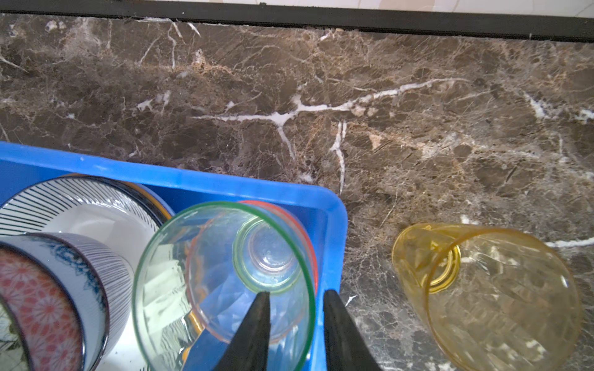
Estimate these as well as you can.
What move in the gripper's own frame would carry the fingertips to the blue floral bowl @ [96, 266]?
left 0.14 m, down 0.03 m, forward 0.05 m
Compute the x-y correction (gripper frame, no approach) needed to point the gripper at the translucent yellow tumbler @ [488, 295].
right 0.19 m, down 0.10 m
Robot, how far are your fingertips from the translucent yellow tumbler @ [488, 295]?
0.22 m
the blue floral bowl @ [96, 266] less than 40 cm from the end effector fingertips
yes
